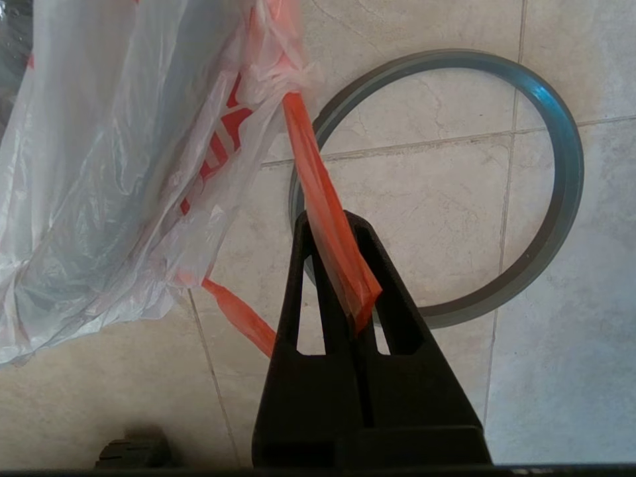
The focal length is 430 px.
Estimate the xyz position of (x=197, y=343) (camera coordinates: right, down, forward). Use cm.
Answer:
(-12.4, 10.8, 43.2)

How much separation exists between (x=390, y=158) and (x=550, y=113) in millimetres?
136

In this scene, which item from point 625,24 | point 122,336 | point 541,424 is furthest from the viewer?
point 541,424

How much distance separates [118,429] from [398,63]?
0.48m

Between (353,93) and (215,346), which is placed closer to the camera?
(353,93)

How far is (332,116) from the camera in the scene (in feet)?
1.13

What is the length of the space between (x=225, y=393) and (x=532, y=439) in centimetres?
38.5

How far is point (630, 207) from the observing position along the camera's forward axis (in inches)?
16.11

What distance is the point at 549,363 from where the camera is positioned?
486 mm

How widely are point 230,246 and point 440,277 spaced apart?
20.7 cm

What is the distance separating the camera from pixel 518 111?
36.1 centimetres

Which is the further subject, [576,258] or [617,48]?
[576,258]

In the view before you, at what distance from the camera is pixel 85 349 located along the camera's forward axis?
0.42 metres

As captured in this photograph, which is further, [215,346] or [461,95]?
[215,346]

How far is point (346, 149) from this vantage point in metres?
0.36

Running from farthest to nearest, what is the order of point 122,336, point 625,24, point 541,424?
1. point 541,424
2. point 122,336
3. point 625,24

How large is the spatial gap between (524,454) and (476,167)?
15.69 inches

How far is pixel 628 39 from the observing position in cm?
34.1

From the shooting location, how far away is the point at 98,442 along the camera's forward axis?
48.4 centimetres

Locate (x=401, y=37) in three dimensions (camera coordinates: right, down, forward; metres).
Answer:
(0.064, -0.154, 0.328)

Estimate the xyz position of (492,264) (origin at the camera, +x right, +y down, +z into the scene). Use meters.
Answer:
(0.171, 0.026, 0.425)

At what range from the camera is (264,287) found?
0.41 m

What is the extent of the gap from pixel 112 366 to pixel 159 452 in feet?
0.39
